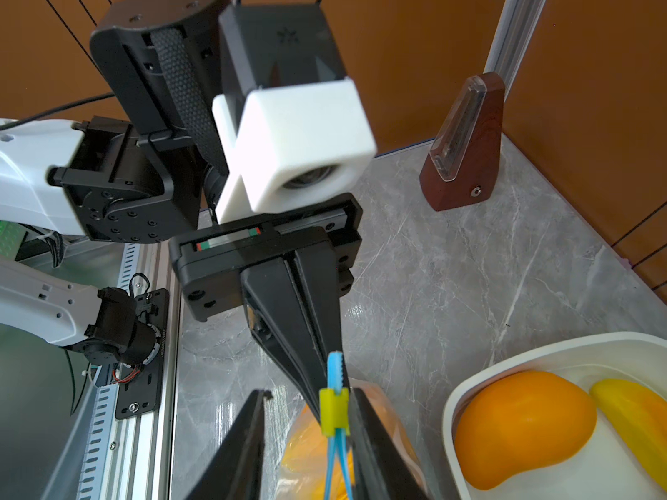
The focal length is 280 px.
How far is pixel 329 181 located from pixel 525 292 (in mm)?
477

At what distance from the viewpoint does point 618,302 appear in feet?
1.444

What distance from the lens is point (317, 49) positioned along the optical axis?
75 millimetres

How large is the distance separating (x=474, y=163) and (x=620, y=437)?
367 millimetres

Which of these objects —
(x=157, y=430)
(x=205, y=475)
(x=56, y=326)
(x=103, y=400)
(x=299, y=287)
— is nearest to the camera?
(x=205, y=475)

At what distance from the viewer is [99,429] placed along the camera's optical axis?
40.8 centimetres

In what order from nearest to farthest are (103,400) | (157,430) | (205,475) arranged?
(205,475) → (157,430) → (103,400)

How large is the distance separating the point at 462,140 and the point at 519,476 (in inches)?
16.31

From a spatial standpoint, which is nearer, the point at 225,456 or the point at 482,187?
the point at 225,456

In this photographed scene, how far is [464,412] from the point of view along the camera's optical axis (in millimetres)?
355

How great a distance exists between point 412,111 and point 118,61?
601 mm

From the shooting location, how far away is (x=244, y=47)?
68mm

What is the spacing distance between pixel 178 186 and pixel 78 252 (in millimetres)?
639

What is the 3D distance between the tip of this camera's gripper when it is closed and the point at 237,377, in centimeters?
38.9

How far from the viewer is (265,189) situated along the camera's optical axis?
72 mm

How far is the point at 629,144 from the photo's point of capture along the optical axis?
1.440 ft

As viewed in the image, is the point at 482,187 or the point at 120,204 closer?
the point at 120,204

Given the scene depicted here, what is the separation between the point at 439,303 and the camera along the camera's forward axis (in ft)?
1.512

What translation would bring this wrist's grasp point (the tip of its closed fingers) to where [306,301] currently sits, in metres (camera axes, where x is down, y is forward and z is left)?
(-0.027, 0.032, 0.004)

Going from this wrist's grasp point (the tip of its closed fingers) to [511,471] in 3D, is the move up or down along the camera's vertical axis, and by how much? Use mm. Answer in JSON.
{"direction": "down", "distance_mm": 175}

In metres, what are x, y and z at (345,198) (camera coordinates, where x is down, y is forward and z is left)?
(-0.027, 0.155, -0.006)

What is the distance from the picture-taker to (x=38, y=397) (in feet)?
1.452

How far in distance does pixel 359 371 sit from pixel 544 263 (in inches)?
13.09

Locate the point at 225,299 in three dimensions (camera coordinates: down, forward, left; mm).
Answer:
(24, 142, 57)

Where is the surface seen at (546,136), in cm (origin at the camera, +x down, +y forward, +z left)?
(-19.7, 55.9, -39.2)

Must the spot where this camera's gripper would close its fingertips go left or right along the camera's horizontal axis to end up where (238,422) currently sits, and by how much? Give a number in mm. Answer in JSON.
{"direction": "left", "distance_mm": 18}

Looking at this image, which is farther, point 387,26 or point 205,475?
point 387,26
